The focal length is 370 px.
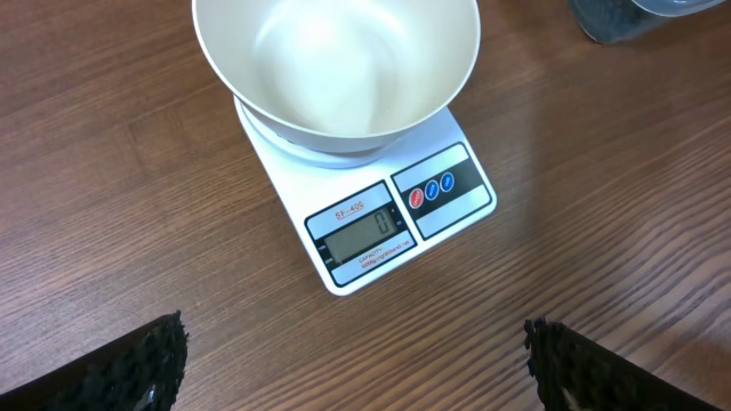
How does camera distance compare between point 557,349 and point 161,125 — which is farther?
point 161,125

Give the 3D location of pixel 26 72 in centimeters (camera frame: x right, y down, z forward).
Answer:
(-25.9, -10.2, 28.0)

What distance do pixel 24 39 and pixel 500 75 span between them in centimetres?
39.5

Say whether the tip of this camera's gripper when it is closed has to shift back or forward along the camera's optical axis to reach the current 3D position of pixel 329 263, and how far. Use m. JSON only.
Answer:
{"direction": "forward", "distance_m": 0.166}

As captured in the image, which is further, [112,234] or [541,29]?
[541,29]

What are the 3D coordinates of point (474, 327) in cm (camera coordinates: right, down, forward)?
(8.4, 9.3, 28.5)

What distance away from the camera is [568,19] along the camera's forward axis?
1.218ft

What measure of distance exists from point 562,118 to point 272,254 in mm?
286

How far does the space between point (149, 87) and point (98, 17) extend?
0.248 ft

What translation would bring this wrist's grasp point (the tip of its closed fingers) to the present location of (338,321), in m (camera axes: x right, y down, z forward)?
(-0.019, 0.051, 0.177)

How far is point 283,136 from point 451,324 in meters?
0.186

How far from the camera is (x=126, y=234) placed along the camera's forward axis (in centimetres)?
26.4

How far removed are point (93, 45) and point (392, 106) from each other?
24.5 cm

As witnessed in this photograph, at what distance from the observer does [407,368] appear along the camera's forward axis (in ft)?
0.890

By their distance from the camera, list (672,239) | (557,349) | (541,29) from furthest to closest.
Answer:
(541,29) > (672,239) > (557,349)

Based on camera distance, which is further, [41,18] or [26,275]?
[41,18]

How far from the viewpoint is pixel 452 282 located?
291mm

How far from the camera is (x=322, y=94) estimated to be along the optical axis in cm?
27.1

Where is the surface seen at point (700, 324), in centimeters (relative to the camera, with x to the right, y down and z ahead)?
(28.6, 10.1, 31.4)

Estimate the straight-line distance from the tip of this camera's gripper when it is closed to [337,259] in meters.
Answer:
0.169

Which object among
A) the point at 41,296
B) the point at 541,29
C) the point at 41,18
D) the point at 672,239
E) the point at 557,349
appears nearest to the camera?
the point at 557,349

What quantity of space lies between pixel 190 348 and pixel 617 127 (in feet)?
1.347

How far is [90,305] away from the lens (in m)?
0.250

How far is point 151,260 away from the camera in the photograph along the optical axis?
262 mm

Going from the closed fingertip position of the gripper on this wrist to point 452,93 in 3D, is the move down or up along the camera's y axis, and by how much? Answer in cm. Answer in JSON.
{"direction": "up", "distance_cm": 9.8}

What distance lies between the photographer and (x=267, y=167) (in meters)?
0.267

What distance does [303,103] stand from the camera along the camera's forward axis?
26.7 centimetres
